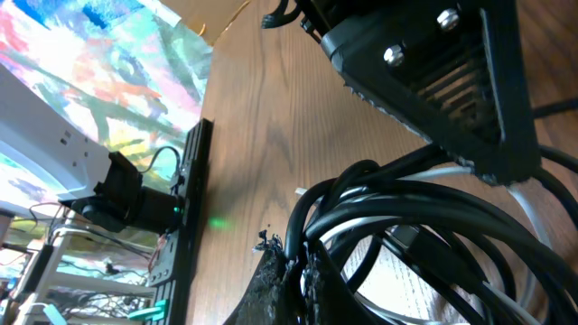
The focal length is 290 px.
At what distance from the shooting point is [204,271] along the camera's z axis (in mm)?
390

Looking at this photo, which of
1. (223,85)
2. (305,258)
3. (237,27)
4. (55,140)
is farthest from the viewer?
(237,27)

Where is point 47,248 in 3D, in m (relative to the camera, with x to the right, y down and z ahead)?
(-1.052, 0.386, 1.277)

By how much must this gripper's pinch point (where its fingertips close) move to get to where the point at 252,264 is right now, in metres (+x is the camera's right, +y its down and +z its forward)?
(-0.037, 0.079, 0.230)

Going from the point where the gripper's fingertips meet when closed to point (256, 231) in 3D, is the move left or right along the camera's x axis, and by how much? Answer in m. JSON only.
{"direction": "left", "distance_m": 0.034}

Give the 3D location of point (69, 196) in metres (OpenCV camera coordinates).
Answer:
(-0.251, 0.041, 0.337)

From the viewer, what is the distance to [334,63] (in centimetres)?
11.3

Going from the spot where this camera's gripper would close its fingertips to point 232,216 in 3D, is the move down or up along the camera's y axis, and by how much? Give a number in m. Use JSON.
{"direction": "down", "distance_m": 0.039}

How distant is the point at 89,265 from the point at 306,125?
2.499m

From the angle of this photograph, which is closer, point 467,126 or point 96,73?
point 467,126

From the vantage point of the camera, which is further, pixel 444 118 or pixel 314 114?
pixel 314 114

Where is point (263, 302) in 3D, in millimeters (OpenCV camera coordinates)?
(-5, 31, 64)

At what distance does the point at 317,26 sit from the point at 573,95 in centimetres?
17.0

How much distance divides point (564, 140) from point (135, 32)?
3.118ft

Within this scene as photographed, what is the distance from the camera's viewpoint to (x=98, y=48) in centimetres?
86.1

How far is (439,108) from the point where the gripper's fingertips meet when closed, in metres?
0.079

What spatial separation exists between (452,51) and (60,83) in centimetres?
118.2

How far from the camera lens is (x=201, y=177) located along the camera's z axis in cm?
50.2

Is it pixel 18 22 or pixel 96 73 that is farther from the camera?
pixel 96 73

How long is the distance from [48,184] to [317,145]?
29.8cm

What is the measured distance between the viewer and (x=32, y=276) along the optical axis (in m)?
1.207

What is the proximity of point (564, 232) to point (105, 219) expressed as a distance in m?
0.442

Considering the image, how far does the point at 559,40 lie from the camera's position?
191 mm

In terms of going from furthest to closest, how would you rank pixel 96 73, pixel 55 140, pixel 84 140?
1. pixel 96 73
2. pixel 84 140
3. pixel 55 140

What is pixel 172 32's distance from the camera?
2.722ft

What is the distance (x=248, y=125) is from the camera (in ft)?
1.533

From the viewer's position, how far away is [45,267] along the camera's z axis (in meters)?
1.241
